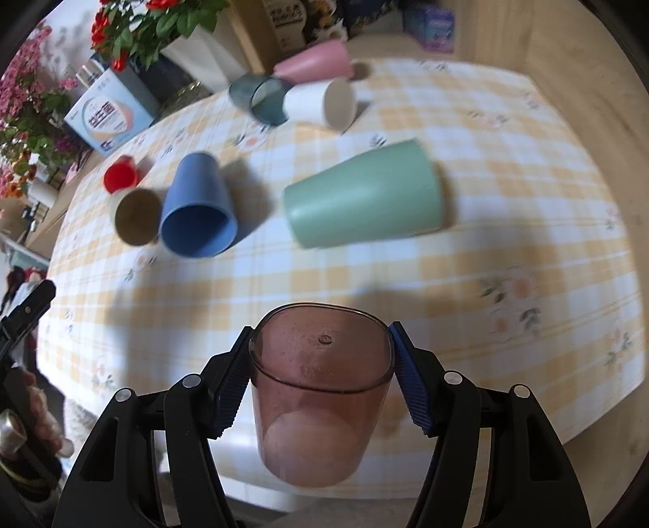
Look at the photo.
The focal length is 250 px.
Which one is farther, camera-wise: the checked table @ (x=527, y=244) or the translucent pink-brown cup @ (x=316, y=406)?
checked table
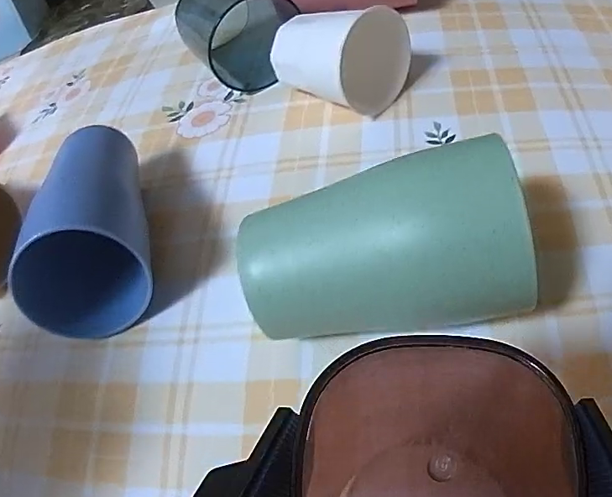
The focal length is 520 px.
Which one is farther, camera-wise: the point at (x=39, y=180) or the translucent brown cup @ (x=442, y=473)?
point at (x=39, y=180)
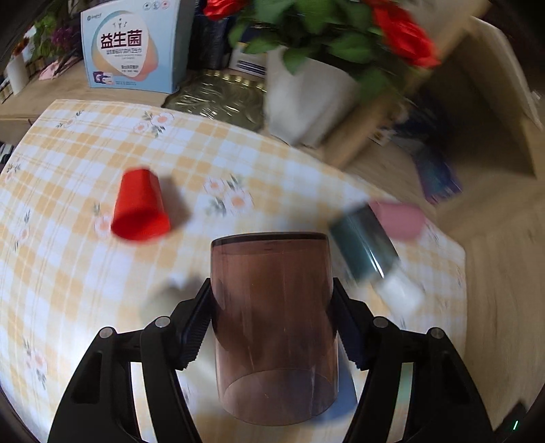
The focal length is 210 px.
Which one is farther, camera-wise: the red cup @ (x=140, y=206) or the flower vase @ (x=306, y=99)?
flower vase
